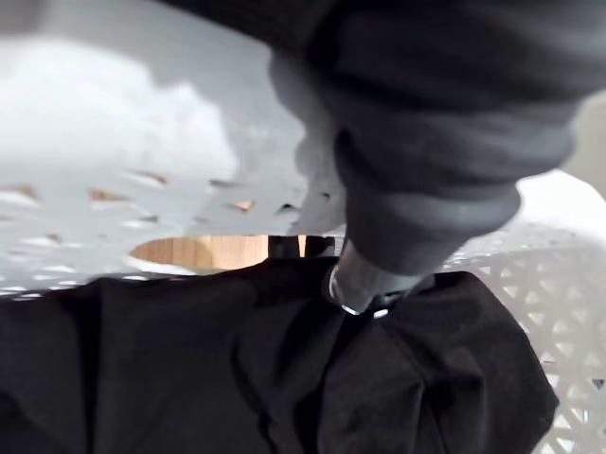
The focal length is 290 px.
the spot at (319, 118)/the spot at (429, 307) closer to camera ... spot at (319, 118)
the spot at (344, 303)/the spot at (212, 209) closer to camera ... spot at (212, 209)
the spot at (454, 268)/the spot at (484, 434) closer to camera ... spot at (484, 434)
point-to-point distance the spot at (454, 268)–the spot at (319, 118) (metres) ... 0.16
the spot at (511, 230) camera distance (metres) ... 0.13
3D dist the spot at (484, 434) to the spot at (212, 209) (metres) ... 0.15
the spot at (344, 303) ↔ the spot at (429, 307) distance (metres) ... 0.06
